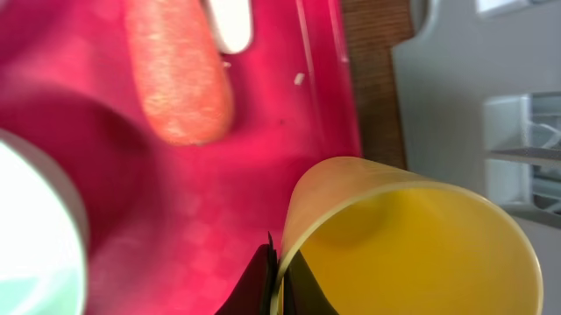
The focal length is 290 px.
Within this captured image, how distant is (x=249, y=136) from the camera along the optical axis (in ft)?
0.502

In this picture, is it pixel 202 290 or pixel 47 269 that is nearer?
pixel 47 269

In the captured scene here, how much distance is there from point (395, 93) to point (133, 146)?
154 mm

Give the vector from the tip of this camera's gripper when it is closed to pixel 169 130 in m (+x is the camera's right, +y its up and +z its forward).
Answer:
(-0.043, 0.045, 0.018)

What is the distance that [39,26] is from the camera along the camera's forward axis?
0.117 meters

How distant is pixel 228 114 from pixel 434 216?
97 mm

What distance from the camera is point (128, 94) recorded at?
0.132 meters

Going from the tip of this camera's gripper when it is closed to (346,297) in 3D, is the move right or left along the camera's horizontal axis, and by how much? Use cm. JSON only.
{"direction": "right", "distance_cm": 2.9}

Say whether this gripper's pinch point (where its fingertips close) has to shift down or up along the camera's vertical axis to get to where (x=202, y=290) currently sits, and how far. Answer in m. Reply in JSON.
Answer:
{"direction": "down", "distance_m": 0.041}

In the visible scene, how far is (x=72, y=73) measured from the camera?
0.123 metres

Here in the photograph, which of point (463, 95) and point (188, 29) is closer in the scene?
point (188, 29)

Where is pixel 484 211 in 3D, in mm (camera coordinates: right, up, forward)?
(64, -17, 88)

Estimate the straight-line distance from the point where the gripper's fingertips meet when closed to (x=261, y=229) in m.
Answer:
0.069

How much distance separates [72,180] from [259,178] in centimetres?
8.9

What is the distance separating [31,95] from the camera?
4.72 inches

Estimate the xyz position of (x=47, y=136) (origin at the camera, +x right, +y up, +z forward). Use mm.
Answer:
(-103, 10, 124)

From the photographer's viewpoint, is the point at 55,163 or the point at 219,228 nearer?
the point at 55,163

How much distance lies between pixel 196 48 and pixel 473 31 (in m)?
0.124

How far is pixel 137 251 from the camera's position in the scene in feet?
0.472

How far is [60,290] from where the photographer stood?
0.128 meters

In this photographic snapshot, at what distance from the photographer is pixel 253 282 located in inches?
2.63

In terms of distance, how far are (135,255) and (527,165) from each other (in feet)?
0.650

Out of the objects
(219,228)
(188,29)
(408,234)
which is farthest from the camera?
(219,228)

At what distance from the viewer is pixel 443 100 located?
0.154m

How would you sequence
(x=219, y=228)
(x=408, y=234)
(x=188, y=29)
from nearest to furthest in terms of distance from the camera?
(x=188, y=29) → (x=408, y=234) → (x=219, y=228)

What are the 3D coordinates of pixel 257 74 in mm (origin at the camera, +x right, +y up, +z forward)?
(-12, 44, 149)

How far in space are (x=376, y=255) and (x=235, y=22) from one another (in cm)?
13.1
